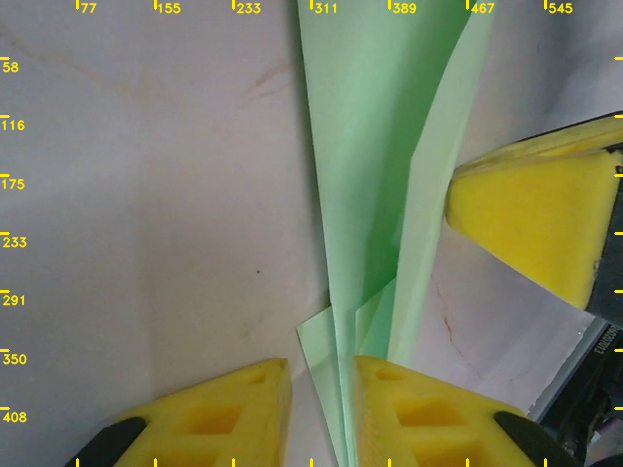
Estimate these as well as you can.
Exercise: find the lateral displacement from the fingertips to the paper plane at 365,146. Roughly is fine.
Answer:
right: 1cm
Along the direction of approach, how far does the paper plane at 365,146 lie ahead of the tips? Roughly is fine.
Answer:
around 2cm
